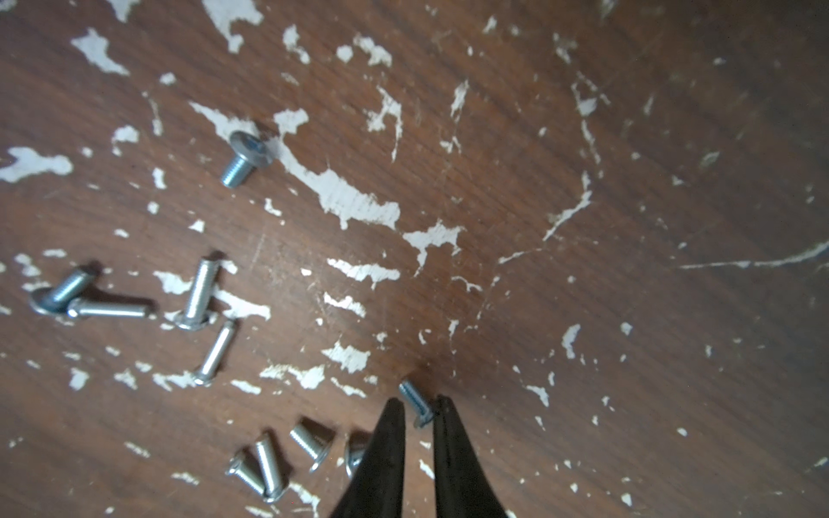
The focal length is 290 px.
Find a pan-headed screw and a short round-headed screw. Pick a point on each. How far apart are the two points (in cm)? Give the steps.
Pan-headed screw: pixel (191, 319), depth ≈ 9.6 cm
Short round-headed screw: pixel (315, 448), depth ≈ 10.8 cm
Gap in the image plane ≈ 6.0 cm
Depth gap = 10.8 - 9.6 = 1.2 cm
Straight-line distance = √(gap in the image plane² + depth gap²) = √(6.0² + 1.2²) = 6.1 cm
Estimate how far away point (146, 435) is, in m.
0.115
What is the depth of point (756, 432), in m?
0.109
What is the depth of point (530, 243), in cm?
9.4
